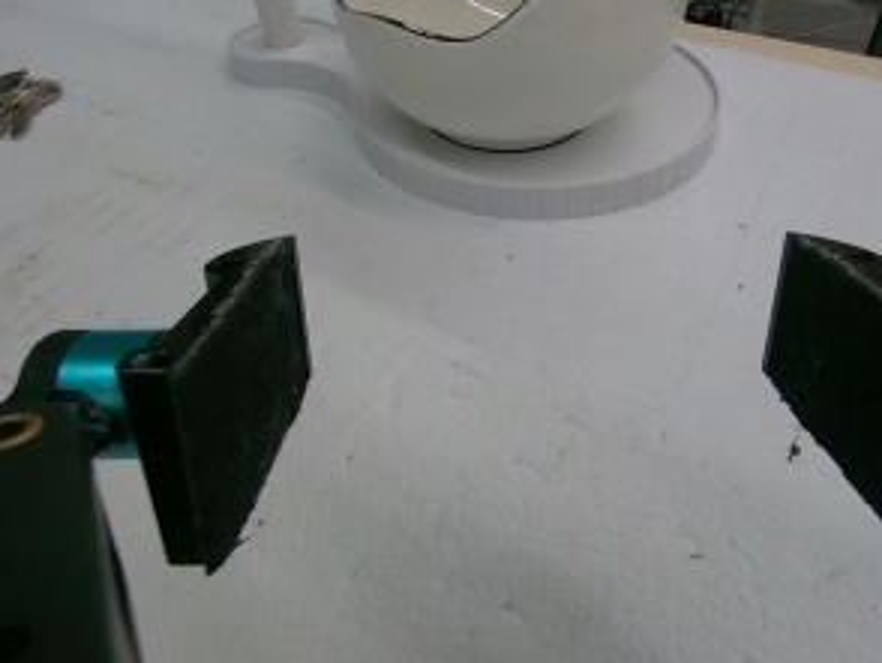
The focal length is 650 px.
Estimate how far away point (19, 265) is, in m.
0.24
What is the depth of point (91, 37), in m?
0.39
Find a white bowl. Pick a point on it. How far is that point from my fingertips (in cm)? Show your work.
Where the fingertips would meet: pixel (536, 361), depth: about 11.2 cm
White bowl: pixel (505, 43), depth: about 20.4 cm
Ahead = object depth - fingertip depth = 20.4 - 11.2 = 9.2 cm
Right of the fingertips: about -0.2 cm
Down from the fingertips: about -9.3 cm
Distance = sqrt(ahead^2 + right^2 + down^2) = sqrt(9.2^2 + (-0.2)^2 + (-9.3)^2) = 13.1 cm
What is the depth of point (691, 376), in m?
0.20
